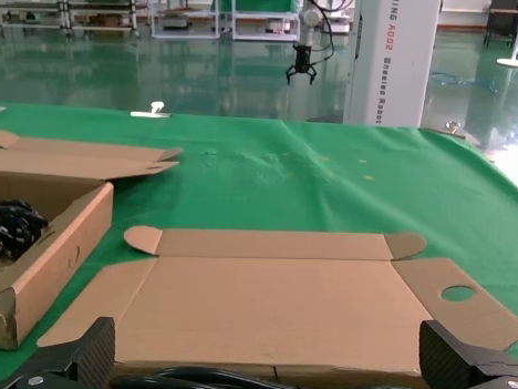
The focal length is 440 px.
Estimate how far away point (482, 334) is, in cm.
31.2
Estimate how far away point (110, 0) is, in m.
5.321
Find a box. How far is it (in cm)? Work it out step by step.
Location: (297, 308)
Opposite edges: (73, 303), (512, 314)
Size in pixels = sqrt((512 - 73)^2 + (314 - 303)^2) = 439 px
Physical size ≈ 34.1 cm
Depth = focal length * physical size / size in pixels = 440 * 34.1 / 439 = 34.2 cm
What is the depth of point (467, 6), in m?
5.561
